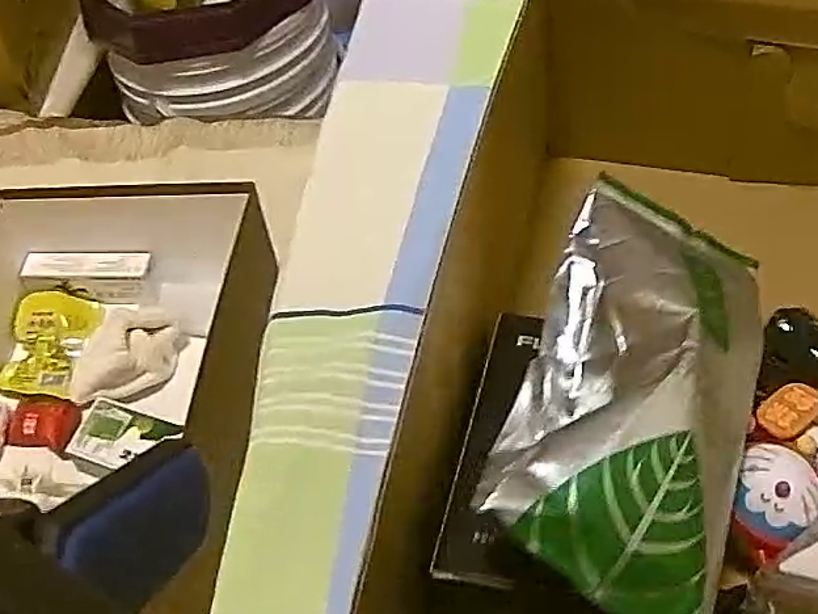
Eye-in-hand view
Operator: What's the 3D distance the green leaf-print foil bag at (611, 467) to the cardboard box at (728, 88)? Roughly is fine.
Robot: 248 mm
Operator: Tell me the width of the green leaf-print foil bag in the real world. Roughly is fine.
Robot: Somewhere near 72 mm.
